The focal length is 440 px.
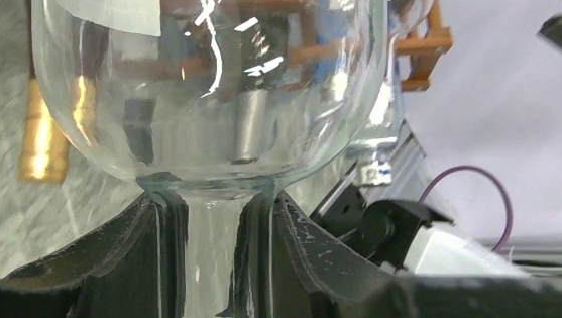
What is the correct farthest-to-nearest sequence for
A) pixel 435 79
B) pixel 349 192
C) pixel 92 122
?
pixel 435 79 → pixel 349 192 → pixel 92 122

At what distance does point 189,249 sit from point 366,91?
2.46 inches

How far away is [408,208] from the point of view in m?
0.48

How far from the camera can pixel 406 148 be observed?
0.76 meters

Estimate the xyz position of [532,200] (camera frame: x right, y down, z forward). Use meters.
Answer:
(0.393, 0.064, 0.724)

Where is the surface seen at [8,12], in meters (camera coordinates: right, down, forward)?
(-0.250, -0.134, 0.371)

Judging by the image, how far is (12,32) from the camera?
1.216 feet

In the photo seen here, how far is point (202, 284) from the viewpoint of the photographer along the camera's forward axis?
4.43 inches

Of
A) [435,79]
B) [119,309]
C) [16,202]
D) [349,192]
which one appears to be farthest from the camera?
[435,79]

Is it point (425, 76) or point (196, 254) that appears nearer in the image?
point (196, 254)

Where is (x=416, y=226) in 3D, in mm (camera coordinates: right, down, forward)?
(137, 69, 464)

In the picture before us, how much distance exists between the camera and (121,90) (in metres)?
0.09

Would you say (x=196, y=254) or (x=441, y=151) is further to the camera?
(x=441, y=151)

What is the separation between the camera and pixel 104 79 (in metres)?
0.09

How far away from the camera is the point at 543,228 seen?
74.1 cm

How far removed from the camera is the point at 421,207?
0.51 meters

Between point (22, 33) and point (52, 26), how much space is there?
350mm

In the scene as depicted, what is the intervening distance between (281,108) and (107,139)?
0.138 feet

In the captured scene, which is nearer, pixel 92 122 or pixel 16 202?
pixel 92 122

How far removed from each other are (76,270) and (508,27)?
653 millimetres

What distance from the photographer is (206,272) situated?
11.3cm

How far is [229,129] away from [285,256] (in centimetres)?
3.1

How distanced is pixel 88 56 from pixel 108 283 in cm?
5.0
